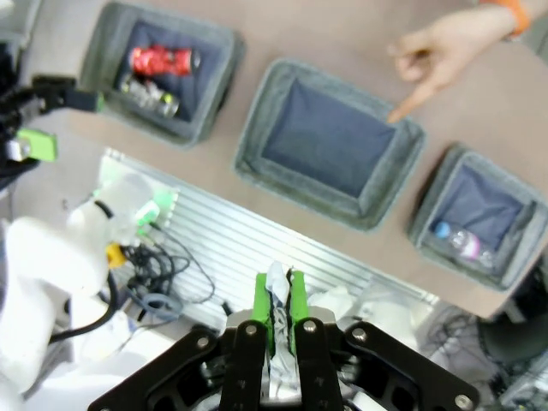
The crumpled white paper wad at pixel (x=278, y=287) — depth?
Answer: Approx. 13.2 centimetres.
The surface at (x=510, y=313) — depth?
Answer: Approx. 140.3 centimetres.
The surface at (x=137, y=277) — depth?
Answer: Approx. 92.2 centimetres.
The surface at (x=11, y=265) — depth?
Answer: Approx. 44.3 centimetres.
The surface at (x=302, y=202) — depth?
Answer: Approx. 55.2 centimetres.
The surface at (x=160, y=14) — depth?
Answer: Approx. 48.7 centimetres.
